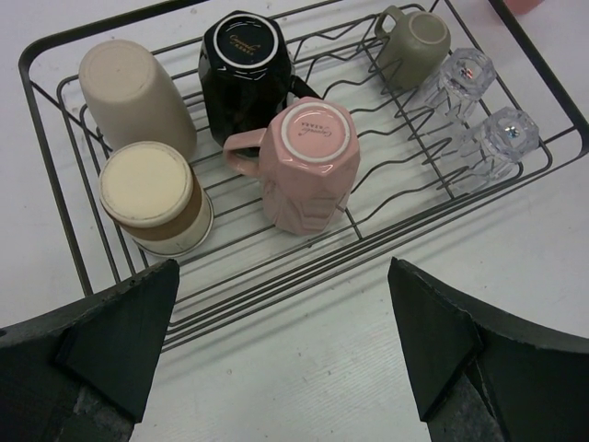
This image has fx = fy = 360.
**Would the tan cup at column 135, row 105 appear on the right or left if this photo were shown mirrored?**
right

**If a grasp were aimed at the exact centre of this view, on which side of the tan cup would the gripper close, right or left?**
right

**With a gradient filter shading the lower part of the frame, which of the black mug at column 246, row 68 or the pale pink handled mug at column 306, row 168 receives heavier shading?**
the pale pink handled mug

